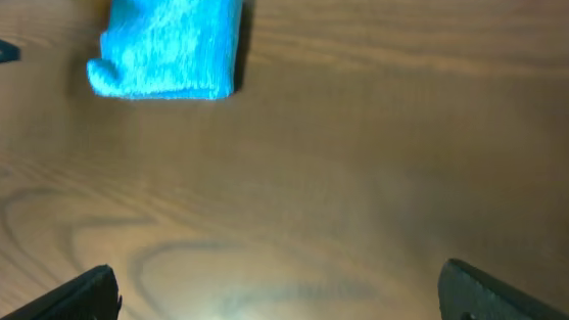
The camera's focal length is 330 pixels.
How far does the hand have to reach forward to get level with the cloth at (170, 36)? 28.2 cm
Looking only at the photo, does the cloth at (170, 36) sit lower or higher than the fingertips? higher
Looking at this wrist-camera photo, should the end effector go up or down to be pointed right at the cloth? up
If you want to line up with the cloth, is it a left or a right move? left
